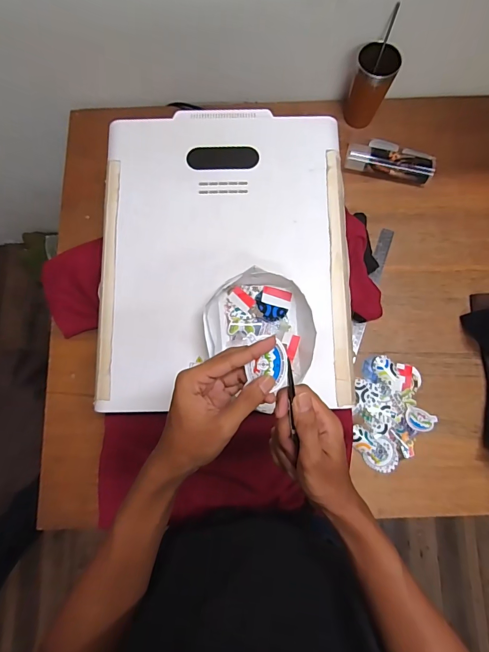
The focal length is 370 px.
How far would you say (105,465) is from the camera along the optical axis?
65.8 centimetres

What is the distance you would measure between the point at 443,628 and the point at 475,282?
2.105 ft

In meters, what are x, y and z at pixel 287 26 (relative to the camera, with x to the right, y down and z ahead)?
(0.087, -0.613, 0.754)

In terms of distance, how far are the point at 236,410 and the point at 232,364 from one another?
0.140 ft

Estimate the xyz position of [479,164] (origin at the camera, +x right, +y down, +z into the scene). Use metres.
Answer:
(0.519, -0.355, 0.813)

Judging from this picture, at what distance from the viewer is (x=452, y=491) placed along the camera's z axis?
0.70 metres

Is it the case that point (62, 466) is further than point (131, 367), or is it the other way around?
point (62, 466)

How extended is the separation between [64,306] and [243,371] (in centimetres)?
53.0

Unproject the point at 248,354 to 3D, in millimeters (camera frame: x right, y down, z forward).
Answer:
(3, 27, 348)

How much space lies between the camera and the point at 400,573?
35.4 cm

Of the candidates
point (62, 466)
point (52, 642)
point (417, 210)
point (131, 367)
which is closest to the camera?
point (52, 642)

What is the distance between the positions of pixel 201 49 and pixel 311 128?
36.1 cm

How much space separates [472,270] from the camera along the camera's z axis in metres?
0.78

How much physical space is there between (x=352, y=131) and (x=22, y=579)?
1842 mm

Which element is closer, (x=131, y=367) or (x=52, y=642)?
(x=52, y=642)

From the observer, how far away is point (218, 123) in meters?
0.65

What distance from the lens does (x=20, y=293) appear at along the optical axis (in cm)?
164.9

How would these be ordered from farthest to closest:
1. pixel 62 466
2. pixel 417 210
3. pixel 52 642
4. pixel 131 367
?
pixel 417 210 > pixel 62 466 > pixel 131 367 > pixel 52 642

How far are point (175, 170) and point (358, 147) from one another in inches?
17.57

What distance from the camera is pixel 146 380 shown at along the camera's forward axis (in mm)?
565

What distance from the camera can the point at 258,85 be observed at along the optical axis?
0.85 meters

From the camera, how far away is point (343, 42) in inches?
29.33
